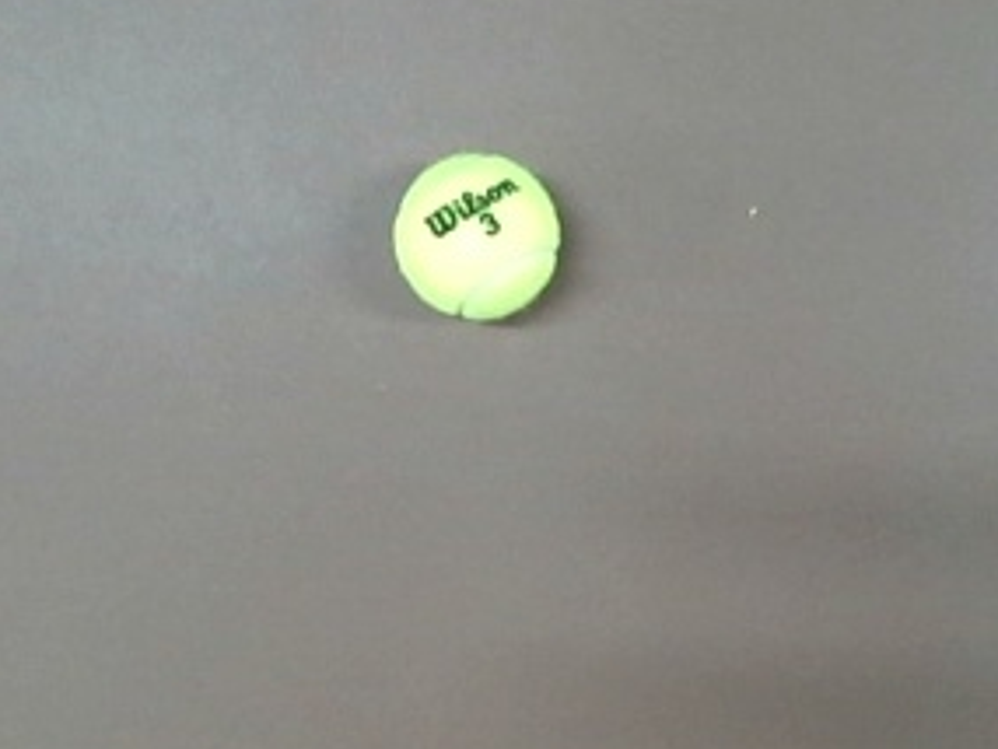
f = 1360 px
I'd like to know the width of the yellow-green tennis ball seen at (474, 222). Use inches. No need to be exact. about 3 in
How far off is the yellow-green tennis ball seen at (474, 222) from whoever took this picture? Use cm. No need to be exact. about 55 cm
